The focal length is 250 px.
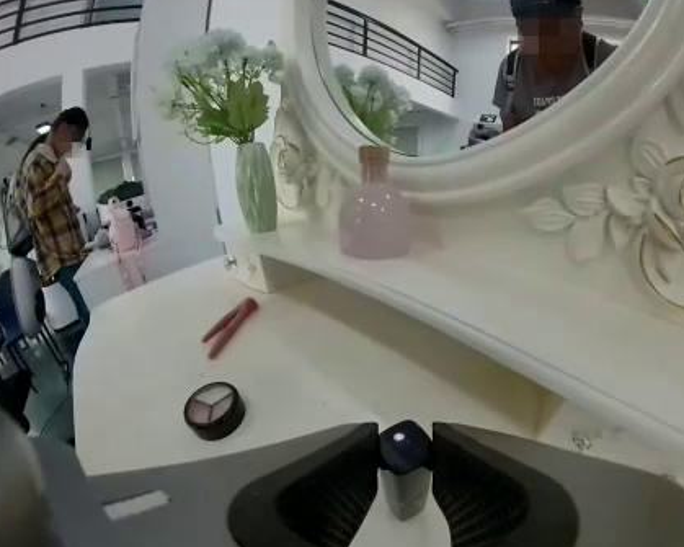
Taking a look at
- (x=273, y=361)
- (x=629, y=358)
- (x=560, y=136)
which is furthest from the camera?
(x=273, y=361)

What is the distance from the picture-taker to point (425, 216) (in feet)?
0.840

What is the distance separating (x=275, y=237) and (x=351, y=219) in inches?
5.65

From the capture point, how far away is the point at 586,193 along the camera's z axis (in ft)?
0.427

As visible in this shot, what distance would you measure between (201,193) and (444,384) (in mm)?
1120

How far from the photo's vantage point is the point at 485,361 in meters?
0.209

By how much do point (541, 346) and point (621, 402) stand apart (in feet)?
0.172

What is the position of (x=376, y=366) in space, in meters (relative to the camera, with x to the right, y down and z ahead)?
(0.031, 0.091, 0.230)

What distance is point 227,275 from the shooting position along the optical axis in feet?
1.612

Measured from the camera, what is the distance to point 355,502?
72 mm

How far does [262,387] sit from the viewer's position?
22.2cm

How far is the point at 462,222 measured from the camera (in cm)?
22.8

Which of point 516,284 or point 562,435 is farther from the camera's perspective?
point 516,284

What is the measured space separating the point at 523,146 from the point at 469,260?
0.119 meters

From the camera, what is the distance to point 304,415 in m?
0.189

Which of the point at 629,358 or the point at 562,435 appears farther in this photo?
the point at 562,435

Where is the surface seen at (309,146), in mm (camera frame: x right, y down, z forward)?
(-57, -198, 377)

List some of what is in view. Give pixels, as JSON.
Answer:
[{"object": "small dark-capped bottle", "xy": [404, 485]}]
